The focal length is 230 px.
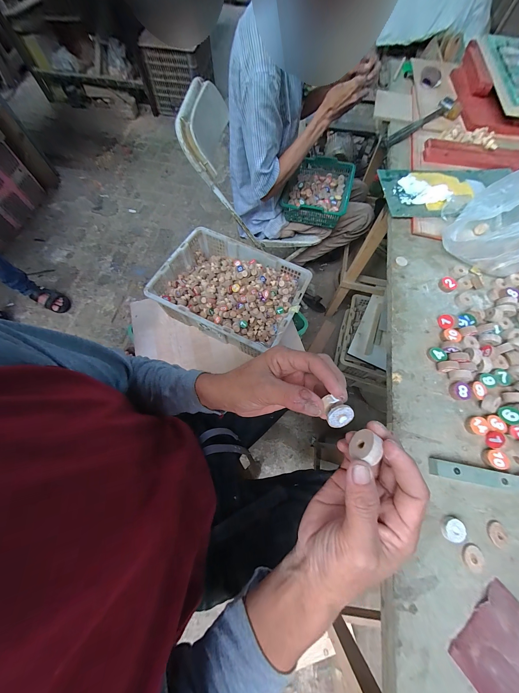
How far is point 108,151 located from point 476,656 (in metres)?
2.696

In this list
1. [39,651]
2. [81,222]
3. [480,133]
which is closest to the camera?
[39,651]

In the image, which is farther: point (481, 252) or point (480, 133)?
point (480, 133)

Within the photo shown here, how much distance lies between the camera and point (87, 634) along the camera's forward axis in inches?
5.21

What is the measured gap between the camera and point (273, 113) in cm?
56.2

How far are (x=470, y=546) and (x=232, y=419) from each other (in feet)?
1.323

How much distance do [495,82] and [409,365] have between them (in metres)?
0.811

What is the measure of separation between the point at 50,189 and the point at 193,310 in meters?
1.636

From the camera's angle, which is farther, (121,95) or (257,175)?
(121,95)

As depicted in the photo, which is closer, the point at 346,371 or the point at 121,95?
the point at 346,371

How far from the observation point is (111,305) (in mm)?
1263

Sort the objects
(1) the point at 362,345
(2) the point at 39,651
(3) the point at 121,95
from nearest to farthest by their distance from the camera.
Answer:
(2) the point at 39,651 < (1) the point at 362,345 < (3) the point at 121,95

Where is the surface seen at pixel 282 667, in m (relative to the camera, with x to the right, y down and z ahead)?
(0.020, 0.286, 0.203)

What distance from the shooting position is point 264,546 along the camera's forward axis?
356 mm

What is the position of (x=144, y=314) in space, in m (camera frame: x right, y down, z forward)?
(-0.446, -0.125, 0.888)

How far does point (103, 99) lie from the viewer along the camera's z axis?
1828mm

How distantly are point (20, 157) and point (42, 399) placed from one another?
1980 mm

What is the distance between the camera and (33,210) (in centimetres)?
140.3

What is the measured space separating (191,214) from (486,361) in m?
1.785

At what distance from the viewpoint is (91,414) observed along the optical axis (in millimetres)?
207

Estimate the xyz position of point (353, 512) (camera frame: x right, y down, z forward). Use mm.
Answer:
(69, 122, 168)

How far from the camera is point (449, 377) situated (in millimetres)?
357

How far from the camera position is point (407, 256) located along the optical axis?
0.441 metres
